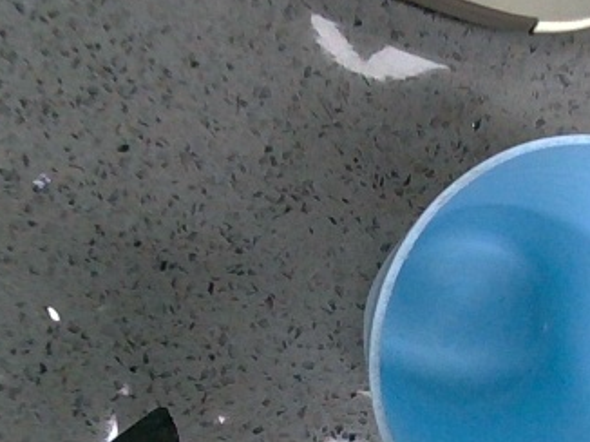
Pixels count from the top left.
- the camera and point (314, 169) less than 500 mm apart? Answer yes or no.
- Yes
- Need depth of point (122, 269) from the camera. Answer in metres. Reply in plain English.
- Along the camera's viewing axis, point (122, 269) is 0.197 m out.
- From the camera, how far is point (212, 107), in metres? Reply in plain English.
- The distance from the camera to point (212, 107) is 0.202 m.
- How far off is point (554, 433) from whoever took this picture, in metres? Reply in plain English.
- Looking through the camera, point (554, 433) is about 0.165 m away.
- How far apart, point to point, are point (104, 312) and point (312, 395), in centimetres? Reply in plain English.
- Going straight from point (104, 312) to point (312, 395) covers 5.9 cm.
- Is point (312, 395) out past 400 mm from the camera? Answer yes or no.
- No
